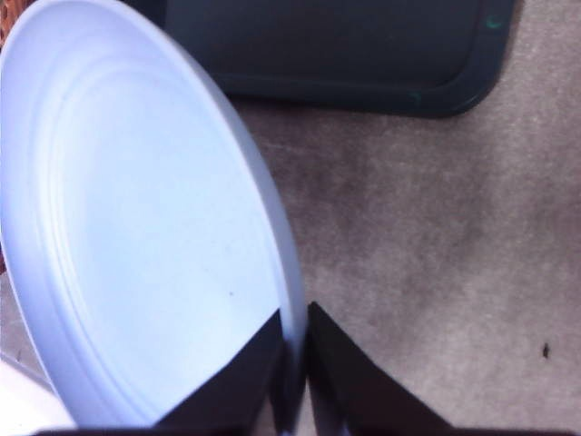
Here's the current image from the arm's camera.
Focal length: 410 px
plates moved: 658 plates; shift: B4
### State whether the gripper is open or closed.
Closed on the plate's rim

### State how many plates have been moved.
658 plates have been moved.

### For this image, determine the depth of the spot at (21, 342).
31.2 cm

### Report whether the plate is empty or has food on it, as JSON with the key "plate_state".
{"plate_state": "empty"}

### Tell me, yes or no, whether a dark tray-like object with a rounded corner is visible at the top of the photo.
Yes, a dark tray-like object with a rounded corner is visible at the top.

